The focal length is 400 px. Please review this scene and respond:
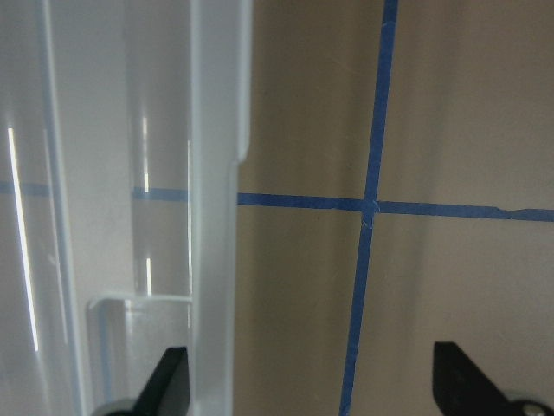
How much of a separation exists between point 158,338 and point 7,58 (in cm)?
25.8

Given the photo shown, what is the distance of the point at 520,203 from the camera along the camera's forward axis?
1.065ft

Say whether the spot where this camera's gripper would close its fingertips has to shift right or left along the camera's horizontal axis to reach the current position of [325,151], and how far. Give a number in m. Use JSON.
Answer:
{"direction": "right", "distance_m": 0.025}

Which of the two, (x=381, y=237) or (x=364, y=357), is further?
(x=364, y=357)

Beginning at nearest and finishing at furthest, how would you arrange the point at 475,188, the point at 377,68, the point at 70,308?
the point at 377,68 < the point at 475,188 < the point at 70,308

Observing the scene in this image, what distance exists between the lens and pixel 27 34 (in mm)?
296

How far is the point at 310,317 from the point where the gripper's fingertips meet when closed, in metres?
0.20

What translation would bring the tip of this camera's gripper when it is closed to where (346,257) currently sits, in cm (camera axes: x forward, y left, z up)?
(18.0, -4.6, 1.6)

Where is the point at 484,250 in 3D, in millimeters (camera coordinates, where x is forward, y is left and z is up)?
(336, -172, -36)

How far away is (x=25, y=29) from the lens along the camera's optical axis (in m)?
0.30

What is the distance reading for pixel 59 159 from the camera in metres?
0.32

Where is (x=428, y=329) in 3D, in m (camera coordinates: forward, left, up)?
(0.357, -0.133, -0.108)

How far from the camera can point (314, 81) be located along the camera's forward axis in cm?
30.3

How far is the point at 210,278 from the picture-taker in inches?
13.67

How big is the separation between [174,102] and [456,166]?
22.6 centimetres

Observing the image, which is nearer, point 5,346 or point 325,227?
point 325,227

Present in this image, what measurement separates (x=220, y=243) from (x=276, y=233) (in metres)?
0.05

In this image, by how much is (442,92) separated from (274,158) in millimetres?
136

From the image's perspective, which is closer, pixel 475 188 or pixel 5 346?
pixel 475 188

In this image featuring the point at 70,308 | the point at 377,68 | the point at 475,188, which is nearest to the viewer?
the point at 377,68

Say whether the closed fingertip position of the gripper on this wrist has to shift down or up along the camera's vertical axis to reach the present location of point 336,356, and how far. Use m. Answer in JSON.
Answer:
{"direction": "down", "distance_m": 0.077}

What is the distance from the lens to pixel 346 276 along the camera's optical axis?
0.34 m

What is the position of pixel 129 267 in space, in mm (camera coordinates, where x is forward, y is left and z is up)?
(346, 128, -51)

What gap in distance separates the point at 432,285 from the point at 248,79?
22.8 cm

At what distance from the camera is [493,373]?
1.207 ft

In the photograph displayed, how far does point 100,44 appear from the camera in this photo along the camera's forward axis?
298 mm

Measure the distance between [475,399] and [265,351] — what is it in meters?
0.27
